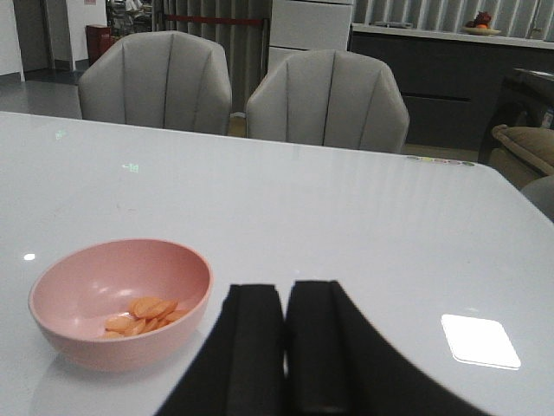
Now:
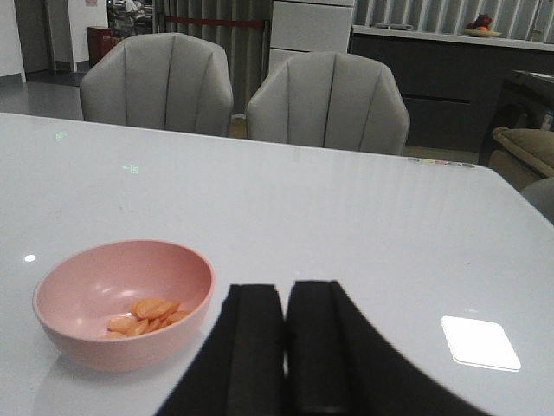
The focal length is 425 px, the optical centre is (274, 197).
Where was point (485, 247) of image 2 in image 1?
[485, 245]
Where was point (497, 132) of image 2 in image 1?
[496, 130]
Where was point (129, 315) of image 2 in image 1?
[127, 314]
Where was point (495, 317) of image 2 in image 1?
[495, 316]
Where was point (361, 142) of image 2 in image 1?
[360, 140]
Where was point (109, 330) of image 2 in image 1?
[106, 330]
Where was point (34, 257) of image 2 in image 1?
[32, 256]
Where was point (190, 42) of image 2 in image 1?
[189, 40]
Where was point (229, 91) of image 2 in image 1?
[229, 89]
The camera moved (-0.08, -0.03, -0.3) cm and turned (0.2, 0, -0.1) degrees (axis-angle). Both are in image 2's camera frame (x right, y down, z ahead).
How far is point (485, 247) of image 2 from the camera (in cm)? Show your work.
In image 1: (485, 245)
Lens distortion: small
With the camera's turn undone = (485, 245) rotated by (-0.2, 0, 0.1) degrees = (485, 247)
Disparity in x = 485 - 485 = 0 px, too small to triangulate
Estimated depth ≈ 57.0 cm
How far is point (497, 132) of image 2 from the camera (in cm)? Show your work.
In image 1: (496, 130)
Lens distortion: small
With the camera's turn undone = (496, 130) rotated by (-0.2, 0, 0.1) degrees = (496, 132)
Disparity in x = 496 - 497 = -1 px, too small to triangulate
Estimated depth ≈ 159.3 cm
